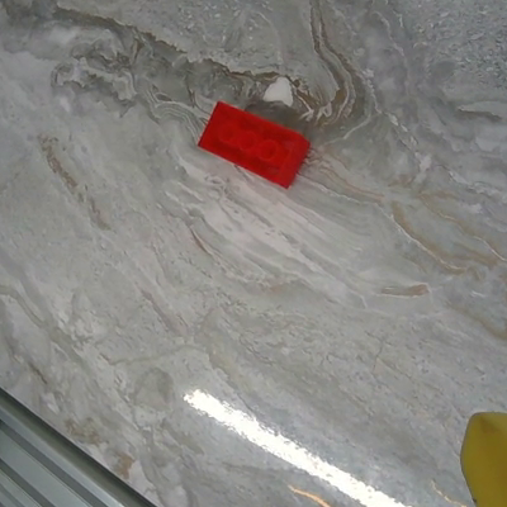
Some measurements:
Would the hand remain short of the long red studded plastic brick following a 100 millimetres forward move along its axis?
yes
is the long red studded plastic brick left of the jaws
no
